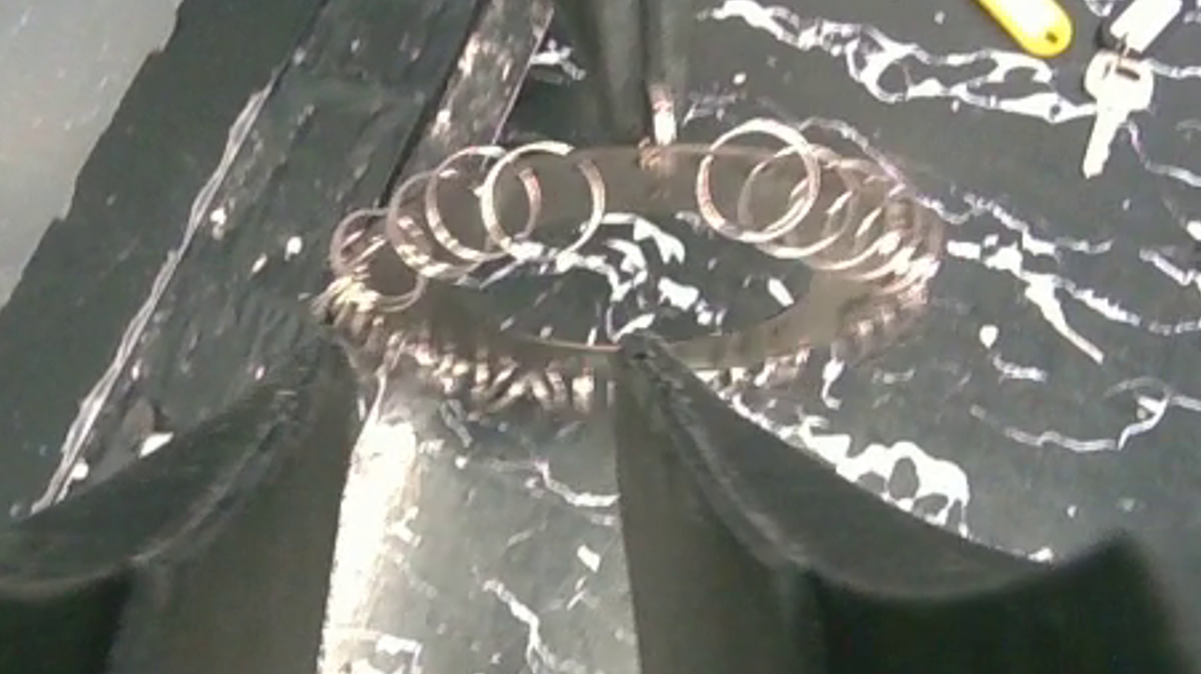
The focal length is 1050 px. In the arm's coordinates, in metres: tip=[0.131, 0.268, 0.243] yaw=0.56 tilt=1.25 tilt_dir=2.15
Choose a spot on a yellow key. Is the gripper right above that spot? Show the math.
Yellow key: at (1018, 1)
Where the gripper would land: (521, 527)
Error right in the image ≈ 0.200 m
Error up in the image ≈ 0.199 m
Image right, in the arm's axes = (cos(yaw), sin(yaw)) = (cos(0.56), sin(0.56)) = (0.847, 0.531)
Image up, in the arm's axes = (-sin(yaw), cos(yaw)) = (-0.531, 0.847)
Move = error right · image right + error up · image up = 0.200 · (0.847, 0.531) + 0.199 · (-0.531, 0.847) = (0.064, 0.275) m
Goal = tip + move = (0.131, 0.268) + (0.064, 0.275) = (0.195, 0.543) m
Length of the move = √(0.064² + 0.275²) = 0.282 m
Lined up (within 0.02 m)? 0.282 ≥ 0.02, so no
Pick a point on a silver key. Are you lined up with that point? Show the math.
Silver key: at (1117, 73)
Where the gripper would land: (521, 527)
Error right in the image ≈ 0.236 m
Error up in the image ≈ 0.169 m
Image right, in the arm's axes = (cos(yaw), sin(yaw)) = (cos(0.56), sin(0.56)) = (0.847, 0.531)
Image up, in the arm's axes = (-sin(yaw), cos(yaw)) = (-0.531, 0.847)
Move = error right · image right + error up · image up = 0.236 · (0.847, 0.531) + 0.169 · (-0.531, 0.847) = (0.110, 0.268) m
Goal = tip + move = (0.131, 0.268) + (0.110, 0.268) = (0.241, 0.536) m
Length of the move = √(0.110² + 0.268²) = 0.290 m
Lined up (within 0.02 m)? 0.290 ≥ 0.02, so no
